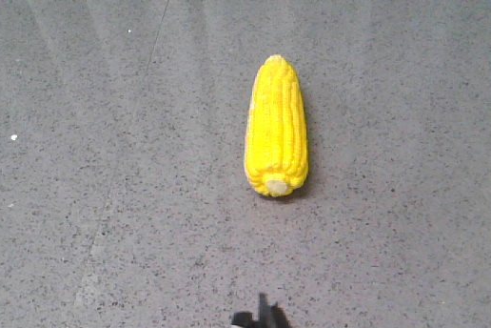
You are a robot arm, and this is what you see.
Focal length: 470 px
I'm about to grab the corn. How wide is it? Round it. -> Around 0.05 m
